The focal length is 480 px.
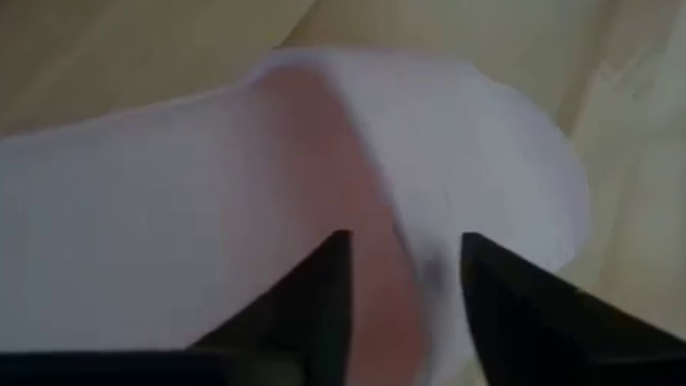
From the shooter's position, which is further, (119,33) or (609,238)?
(609,238)

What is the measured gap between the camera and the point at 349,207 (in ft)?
0.478

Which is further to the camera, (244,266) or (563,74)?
(563,74)

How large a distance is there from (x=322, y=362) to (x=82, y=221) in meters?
0.093

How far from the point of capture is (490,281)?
0.280ft

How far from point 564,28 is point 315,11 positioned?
0.145 metres

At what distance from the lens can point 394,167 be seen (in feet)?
0.380

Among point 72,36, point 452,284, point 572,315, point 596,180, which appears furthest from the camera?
point 596,180

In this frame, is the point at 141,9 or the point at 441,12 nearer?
the point at 141,9

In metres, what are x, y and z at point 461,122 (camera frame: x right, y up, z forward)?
(0.033, 0.020, 0.134)

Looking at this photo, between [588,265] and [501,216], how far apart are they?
121 millimetres

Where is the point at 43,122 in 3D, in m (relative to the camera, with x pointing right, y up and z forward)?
(-0.080, 0.019, 0.131)

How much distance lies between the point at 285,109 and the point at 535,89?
13.4 centimetres

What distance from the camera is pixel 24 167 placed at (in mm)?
127

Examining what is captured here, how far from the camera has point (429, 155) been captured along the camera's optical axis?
0.403 ft

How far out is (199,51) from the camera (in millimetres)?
153

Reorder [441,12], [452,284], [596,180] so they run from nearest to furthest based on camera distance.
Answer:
[452,284], [441,12], [596,180]

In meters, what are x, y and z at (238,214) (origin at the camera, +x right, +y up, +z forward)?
(-0.032, -0.006, 0.148)

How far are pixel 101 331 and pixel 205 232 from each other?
0.121 feet

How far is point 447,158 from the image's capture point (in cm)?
12.6

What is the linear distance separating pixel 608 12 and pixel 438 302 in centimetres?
23.9

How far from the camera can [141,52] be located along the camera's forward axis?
145 mm

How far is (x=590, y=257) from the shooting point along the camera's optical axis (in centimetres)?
22.5
